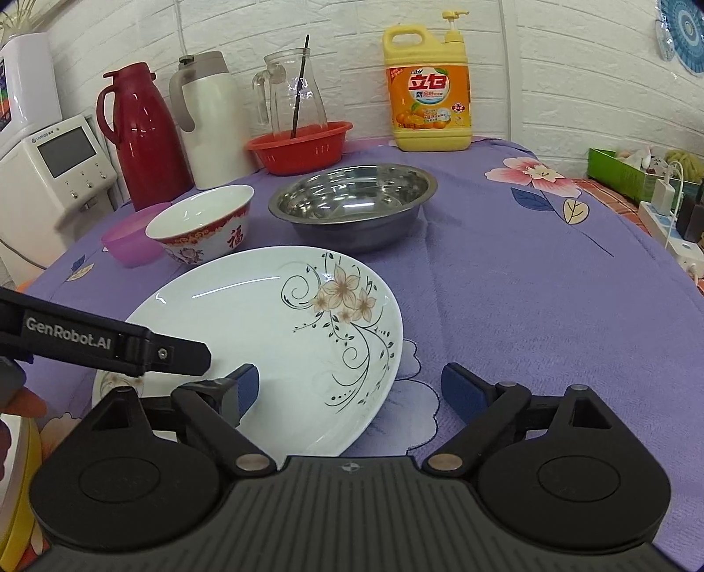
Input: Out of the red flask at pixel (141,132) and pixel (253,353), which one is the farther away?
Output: the red flask at pixel (141,132)
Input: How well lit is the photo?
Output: Brightly and fairly evenly lit.
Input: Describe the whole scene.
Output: A black gripper reaches over a table with a purple floral cloth, and a white plate with a flower design is near its jaws. Behind the plate are bowls, a metal basin, a red basket, a glass pitcher, two flasks and a yellow pump bottle. A white brick-patterned wall is at the back, with a green container and some electrical items on the right.
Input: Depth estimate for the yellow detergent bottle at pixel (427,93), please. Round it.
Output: around 18 inches
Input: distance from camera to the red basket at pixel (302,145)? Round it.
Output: around 18 inches
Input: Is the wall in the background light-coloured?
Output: Yes, it's white.
